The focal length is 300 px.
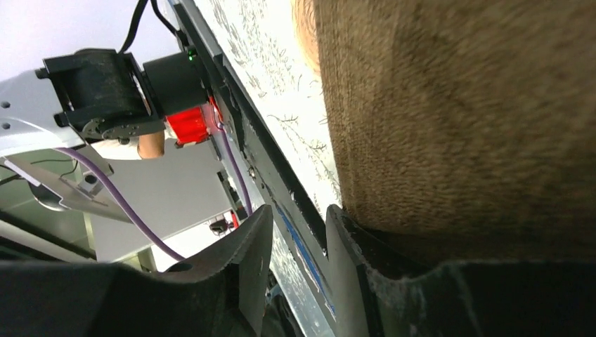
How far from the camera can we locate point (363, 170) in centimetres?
10.4

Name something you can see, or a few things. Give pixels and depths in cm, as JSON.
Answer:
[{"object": "napkin", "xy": [457, 104], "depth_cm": 6.1}]

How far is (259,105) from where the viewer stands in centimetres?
21.9

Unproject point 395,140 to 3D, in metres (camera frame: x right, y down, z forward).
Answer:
(0.026, -0.009, 0.083)

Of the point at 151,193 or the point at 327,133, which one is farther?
the point at 151,193

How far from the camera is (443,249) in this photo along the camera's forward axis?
85 millimetres

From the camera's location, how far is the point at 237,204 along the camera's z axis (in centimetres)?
222.0

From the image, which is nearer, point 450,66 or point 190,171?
point 450,66

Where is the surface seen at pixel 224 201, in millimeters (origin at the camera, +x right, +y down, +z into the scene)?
(-556, 212, 2213)

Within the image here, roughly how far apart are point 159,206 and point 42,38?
1639 millimetres

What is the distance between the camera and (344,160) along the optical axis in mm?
113

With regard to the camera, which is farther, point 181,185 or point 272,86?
point 181,185

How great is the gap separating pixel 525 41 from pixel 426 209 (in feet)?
0.16

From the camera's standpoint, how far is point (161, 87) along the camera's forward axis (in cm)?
31.9

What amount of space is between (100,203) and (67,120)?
0.62 metres

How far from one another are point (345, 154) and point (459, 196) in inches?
1.83

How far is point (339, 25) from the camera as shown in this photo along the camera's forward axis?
0.08 meters

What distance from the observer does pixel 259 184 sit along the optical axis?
1.097ft
